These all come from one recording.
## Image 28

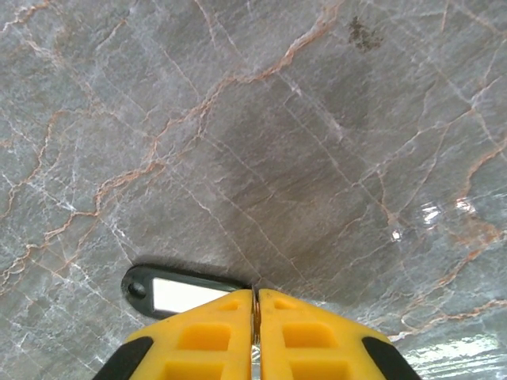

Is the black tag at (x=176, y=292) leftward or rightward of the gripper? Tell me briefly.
My answer: left.
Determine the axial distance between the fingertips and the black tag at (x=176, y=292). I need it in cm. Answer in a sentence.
It's 0.9 cm.
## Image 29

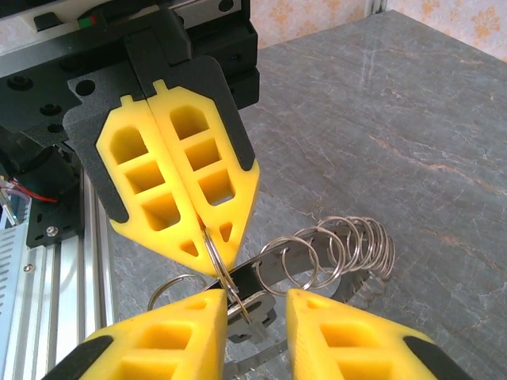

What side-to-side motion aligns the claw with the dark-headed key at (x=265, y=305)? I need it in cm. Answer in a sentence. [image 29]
It's 0.3 cm to the right.
